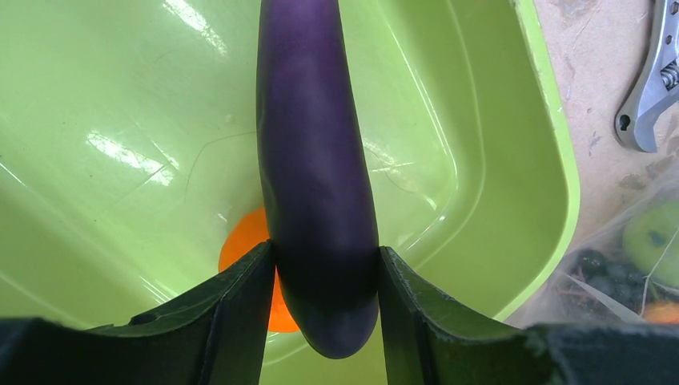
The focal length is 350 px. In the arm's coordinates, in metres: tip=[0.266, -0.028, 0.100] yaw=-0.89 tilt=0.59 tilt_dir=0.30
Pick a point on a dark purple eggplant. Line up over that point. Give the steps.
Dark purple eggplant: at (319, 206)
Going straight down, the gripper lands at: (326, 251)
Error right in the image ≈ -0.005 m
Error up in the image ≈ 0.024 m
Image right, in the arm's axes = (cos(yaw), sin(yaw)) = (cos(-0.89), sin(-0.89)) = (0.629, -0.777)
Image up, in the arm's axes = (-sin(yaw), cos(yaw)) = (0.777, 0.629)
Move = error right × image right + error up × image up = -0.005 × (0.629, -0.777) + 0.024 × (0.777, 0.629) = (0.016, 0.019) m
New position = tip + move = (0.266, -0.028) + (0.016, 0.019) = (0.282, -0.009) m
Length of the move = √(0.016² + 0.019²) = 0.025 m
Already lined up (within 0.02 m)? 0.025 ≥ 0.02, so no
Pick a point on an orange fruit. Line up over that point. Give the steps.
Orange fruit: at (248, 234)
Going straight down, the gripper lands at: (326, 251)
Error right in the image ≈ -0.034 m
Error up in the image ≈ -0.011 m (measured parallel to the ground, though from here the point appears above the landing spot)
Image right, in the arm's axes = (cos(yaw), sin(yaw)) = (cos(-0.89), sin(-0.89)) = (0.629, -0.777)
Image up, in the arm's axes = (-sin(yaw), cos(yaw)) = (0.777, 0.629)
Move = error right × image right + error up × image up = -0.034 × (0.629, -0.777) + (-0.011) × (0.777, 0.629) = (-0.030, 0.019) m
New position = tip + move = (0.266, -0.028) + (-0.030, 0.019) = (0.236, -0.009) m
Length of the move = √((-0.030)² + 0.019²) = 0.036 m
Already lined up (within 0.02 m)? 0.036 ≥ 0.02, so no
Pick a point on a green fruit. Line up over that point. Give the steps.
Green fruit: at (652, 228)
Going straight down, the gripper lands at: (326, 251)
Error right in the image ≈ 0.291 m
Error up in the image ≈ -0.043 m (measured parallel to the ground, though from here the point appears above the landing spot)
Image right, in the arm's axes = (cos(yaw), sin(yaw)) = (cos(-0.89), sin(-0.89)) = (0.629, -0.777)
Image up, in the arm's axes = (-sin(yaw), cos(yaw)) = (0.777, 0.629)
Move = error right × image right + error up × image up = 0.291 × (0.629, -0.777) + (-0.043) × (0.777, 0.629) = (0.150, -0.253) m
New position = tip + move = (0.266, -0.028) + (0.150, -0.253) = (0.416, -0.281) m
Length of the move = √(0.150² + (-0.253)²) = 0.294 m
Already lined up (within 0.02 m)? 0.294 ≥ 0.02, so no
